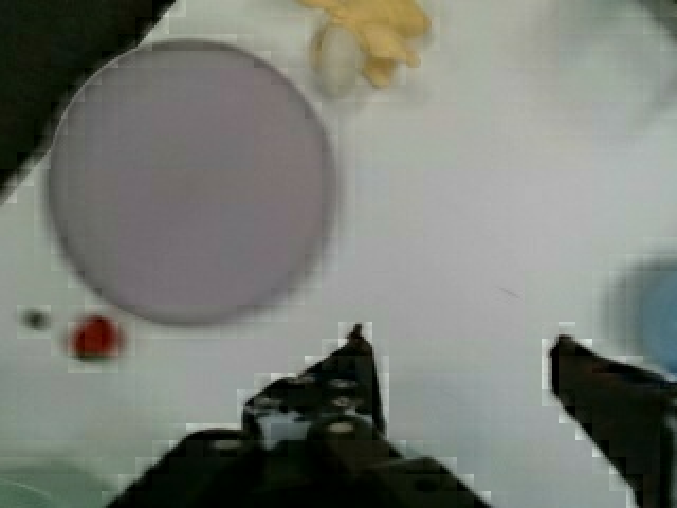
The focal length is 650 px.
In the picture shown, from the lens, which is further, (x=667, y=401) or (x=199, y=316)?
(x=199, y=316)

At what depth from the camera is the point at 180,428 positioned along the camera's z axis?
0.532 meters

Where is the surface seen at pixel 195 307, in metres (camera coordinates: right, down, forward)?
(-0.115, 0.043, 0.525)

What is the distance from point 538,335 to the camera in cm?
53.5

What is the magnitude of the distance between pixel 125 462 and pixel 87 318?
12.1 centimetres

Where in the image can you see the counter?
[472, 191]

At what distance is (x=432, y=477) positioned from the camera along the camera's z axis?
0.086 metres

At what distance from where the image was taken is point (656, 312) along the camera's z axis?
0.537 m

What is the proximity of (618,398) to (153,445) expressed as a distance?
45.8cm

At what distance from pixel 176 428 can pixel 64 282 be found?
0.150 m

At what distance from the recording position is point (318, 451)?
103 mm

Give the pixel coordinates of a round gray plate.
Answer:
(189,180)

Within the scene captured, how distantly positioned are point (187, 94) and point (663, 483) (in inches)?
18.47

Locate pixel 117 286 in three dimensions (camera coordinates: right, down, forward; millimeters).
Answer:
(-177, 26, 523)

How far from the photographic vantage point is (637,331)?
0.537 metres

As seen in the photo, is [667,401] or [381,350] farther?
[381,350]

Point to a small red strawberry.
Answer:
[98,337]

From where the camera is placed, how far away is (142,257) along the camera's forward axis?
523 mm

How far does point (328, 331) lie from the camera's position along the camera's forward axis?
1.752 ft
